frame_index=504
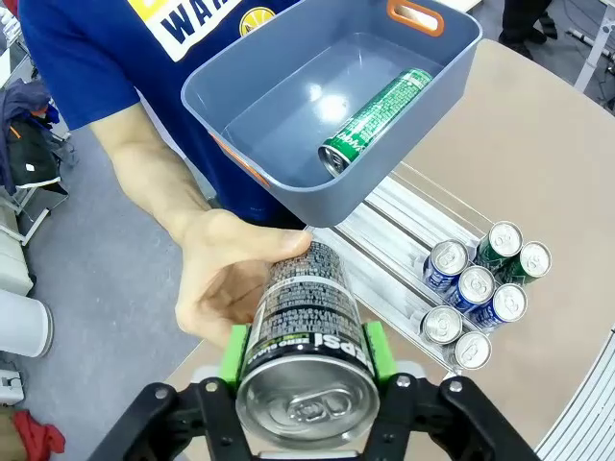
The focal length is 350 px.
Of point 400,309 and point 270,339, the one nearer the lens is point 270,339.
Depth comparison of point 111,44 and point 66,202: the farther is point 66,202.
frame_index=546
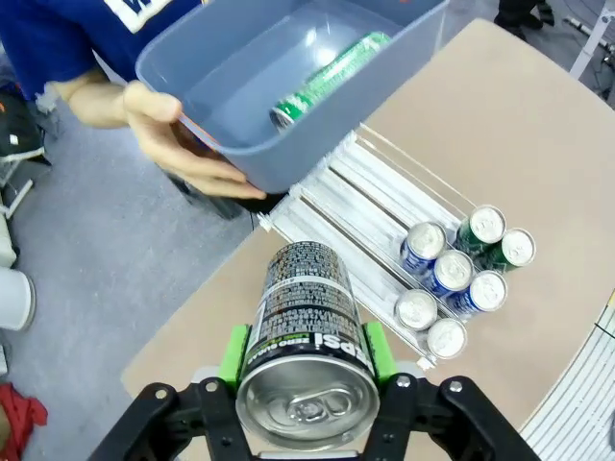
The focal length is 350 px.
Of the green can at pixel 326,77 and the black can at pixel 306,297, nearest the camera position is the black can.
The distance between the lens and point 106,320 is 158.7 cm.
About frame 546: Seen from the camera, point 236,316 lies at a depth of 58.9 cm.
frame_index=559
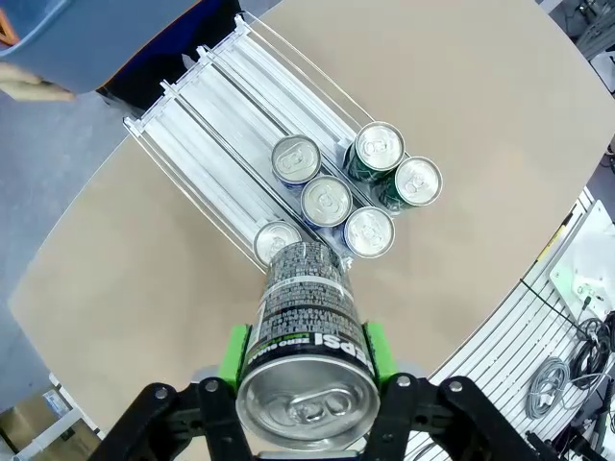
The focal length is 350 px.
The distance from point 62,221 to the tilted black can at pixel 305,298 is 54.4 cm.
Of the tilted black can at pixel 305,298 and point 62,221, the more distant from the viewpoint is point 62,221.
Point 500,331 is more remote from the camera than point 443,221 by 13.7 cm.
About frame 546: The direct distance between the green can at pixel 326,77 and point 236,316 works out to 43.1 cm.
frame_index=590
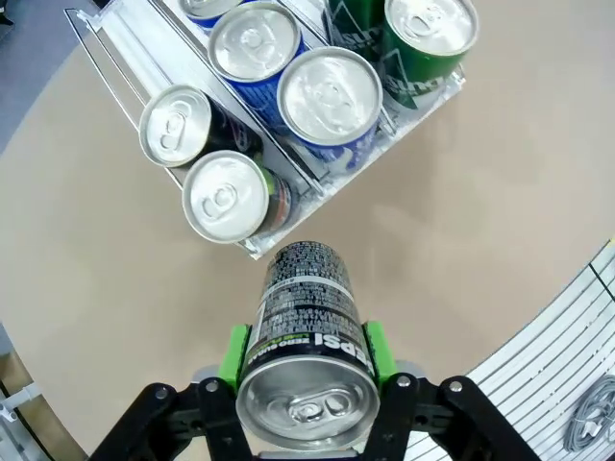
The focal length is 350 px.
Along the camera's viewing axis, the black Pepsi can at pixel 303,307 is 12.7 cm out.
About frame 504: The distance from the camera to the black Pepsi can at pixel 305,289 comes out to 14.0 cm.
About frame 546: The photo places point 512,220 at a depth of 54.6 cm.
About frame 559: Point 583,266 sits 57.8 cm from the camera.
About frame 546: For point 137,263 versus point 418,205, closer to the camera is point 418,205.
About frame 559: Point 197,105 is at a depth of 47.6 cm.
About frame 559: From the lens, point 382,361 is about 11.9 cm away.
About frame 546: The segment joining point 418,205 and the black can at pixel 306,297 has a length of 49.3 cm.
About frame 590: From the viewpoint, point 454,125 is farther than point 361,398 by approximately 18.4 cm.
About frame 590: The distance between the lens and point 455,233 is 29.6 cm.
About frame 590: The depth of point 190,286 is 33.5 cm.
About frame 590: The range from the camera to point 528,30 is 26.6 cm.
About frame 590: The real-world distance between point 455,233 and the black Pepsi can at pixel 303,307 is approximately 21.9 cm.
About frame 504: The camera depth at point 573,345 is 46.6 cm.
